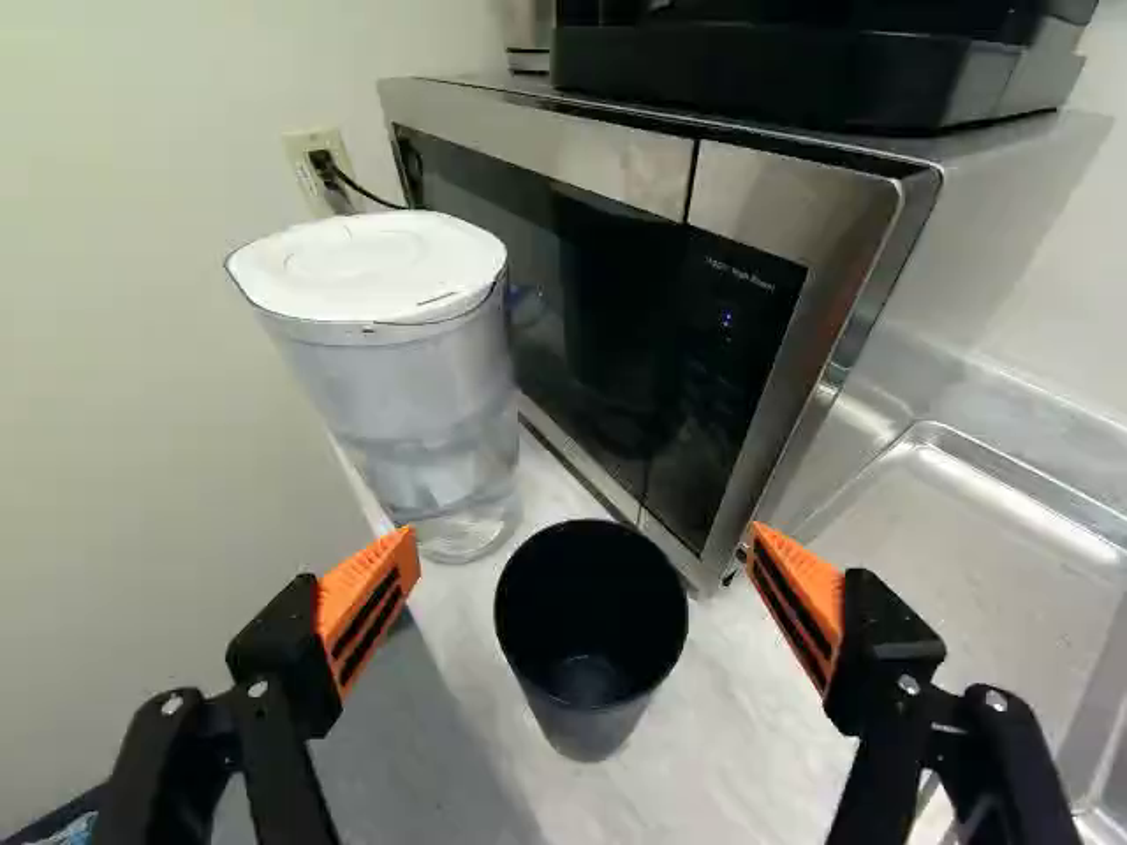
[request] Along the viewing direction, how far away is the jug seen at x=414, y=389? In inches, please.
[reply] 9.1 in
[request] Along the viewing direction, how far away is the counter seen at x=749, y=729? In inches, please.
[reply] 11.4 in
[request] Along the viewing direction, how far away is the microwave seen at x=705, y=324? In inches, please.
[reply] 8.5 in
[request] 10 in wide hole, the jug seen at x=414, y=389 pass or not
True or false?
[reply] true
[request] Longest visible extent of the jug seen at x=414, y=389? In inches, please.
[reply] 9.8 in
